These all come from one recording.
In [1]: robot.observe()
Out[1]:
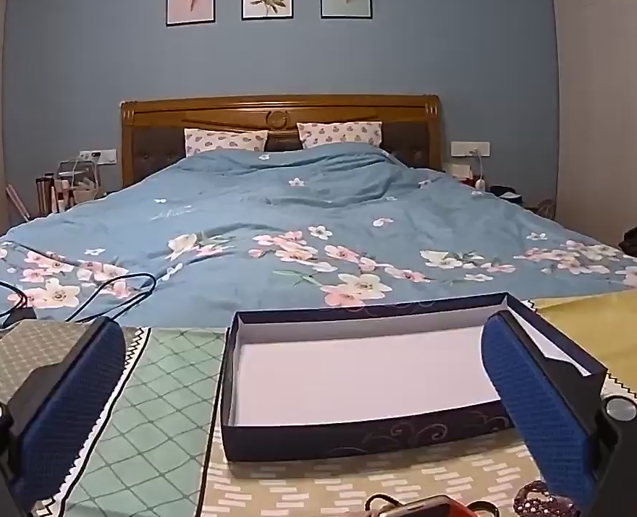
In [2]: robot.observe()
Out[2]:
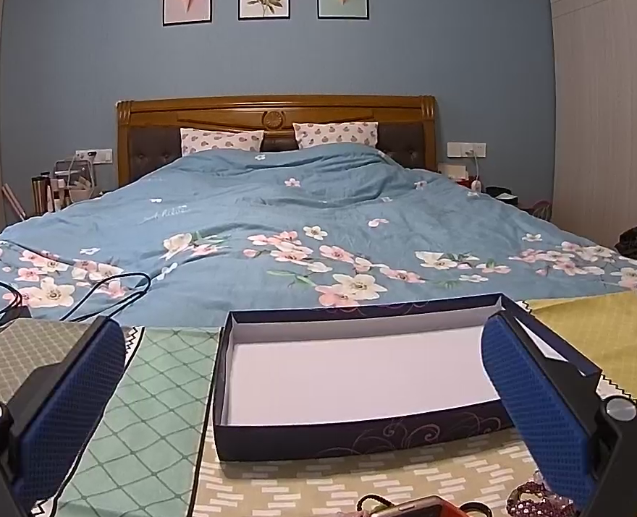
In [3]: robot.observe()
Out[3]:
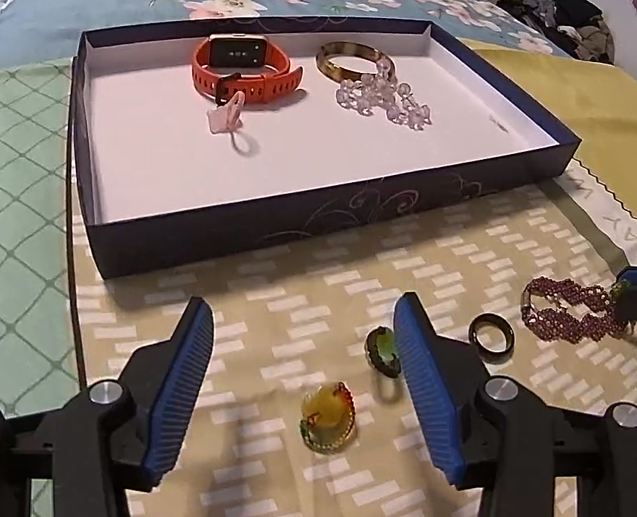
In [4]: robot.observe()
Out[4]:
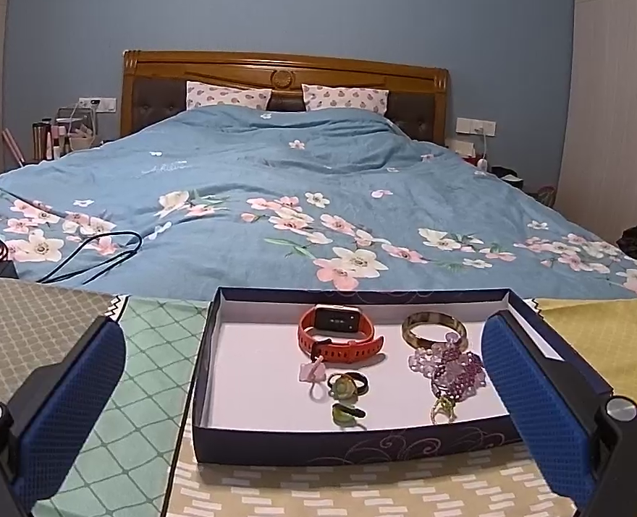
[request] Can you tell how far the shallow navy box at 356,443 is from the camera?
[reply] The camera is 0.251m from the shallow navy box at 356,443.
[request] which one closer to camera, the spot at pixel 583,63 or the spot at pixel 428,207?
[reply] I'd say the spot at pixel 428,207.
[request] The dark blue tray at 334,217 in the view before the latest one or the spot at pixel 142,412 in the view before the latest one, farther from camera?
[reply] The dark blue tray at 334,217 in the view before the latest one, I'd say.
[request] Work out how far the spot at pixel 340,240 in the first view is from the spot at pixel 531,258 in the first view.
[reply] Roughly 0.464m in a straight line.
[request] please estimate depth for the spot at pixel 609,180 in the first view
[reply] Roughly 2.044m.
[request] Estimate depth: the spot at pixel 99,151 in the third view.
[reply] The spot at pixel 99,151 in the third view sits about 0.214m away.
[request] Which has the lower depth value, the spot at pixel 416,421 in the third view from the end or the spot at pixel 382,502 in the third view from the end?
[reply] The spot at pixel 382,502 in the third view from the end is closest.
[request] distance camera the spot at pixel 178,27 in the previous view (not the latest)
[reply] It's roughly 0.270m from the lens.
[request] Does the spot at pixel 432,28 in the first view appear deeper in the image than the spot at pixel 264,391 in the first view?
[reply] Yes
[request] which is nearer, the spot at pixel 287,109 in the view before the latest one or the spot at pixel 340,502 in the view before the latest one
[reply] The spot at pixel 340,502 in the view before the latest one, it seems.
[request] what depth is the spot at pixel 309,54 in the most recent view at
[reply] I'd say 2.252m.
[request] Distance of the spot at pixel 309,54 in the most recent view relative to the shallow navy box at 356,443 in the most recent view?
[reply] My estimate is 2.343m.
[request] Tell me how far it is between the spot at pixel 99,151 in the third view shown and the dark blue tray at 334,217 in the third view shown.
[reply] I'd say 0.131m.
